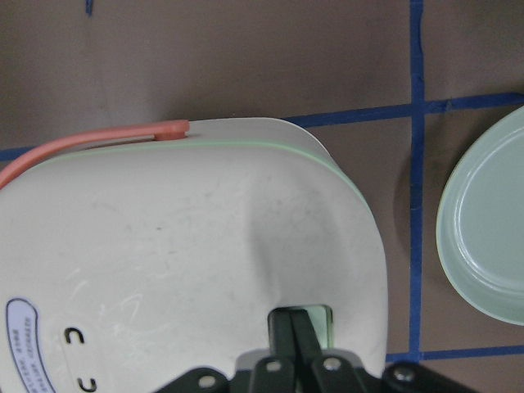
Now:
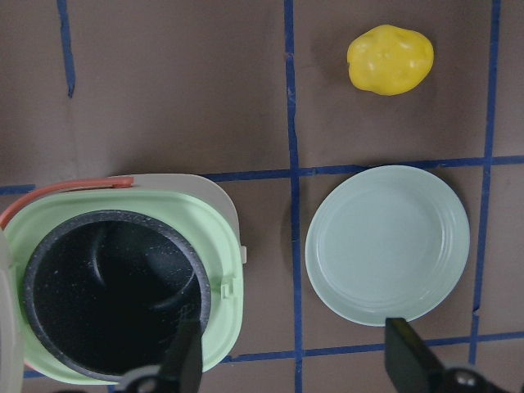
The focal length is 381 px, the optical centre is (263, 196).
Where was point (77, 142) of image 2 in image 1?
[105, 80]
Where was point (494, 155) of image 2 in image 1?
out of view
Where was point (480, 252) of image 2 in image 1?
out of view
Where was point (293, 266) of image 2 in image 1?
[411, 244]
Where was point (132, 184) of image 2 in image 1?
[187, 133]
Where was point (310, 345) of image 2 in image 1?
[432, 346]
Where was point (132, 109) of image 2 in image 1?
[176, 26]
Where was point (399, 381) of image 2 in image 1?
on the gripper
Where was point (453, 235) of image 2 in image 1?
out of view
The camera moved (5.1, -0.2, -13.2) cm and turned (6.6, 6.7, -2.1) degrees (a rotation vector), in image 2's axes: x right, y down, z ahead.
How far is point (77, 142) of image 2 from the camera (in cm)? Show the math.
In image 1: (105, 80)
Lens distortion: small
With the camera's turn undone = (105, 80) rotated by (-6.6, -6.7, 2.1) degrees = (59, 115)
Parallax in y = 115 - 142 = -27 px
Pixels from centre = 115 - 196 = -81 px
Depth = (focal length * move down - pixels from centre * move ahead) / parallax = (381 * (-0.2) - (-81) * (-13.2)) / (-27) = (-76.2 - 1069.2) / (-27) = -1145.4 / (-27) = 42.4 cm
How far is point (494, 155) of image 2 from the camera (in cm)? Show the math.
In image 1: out of view, so can't triangulate
Depth ≈ 46.1 cm
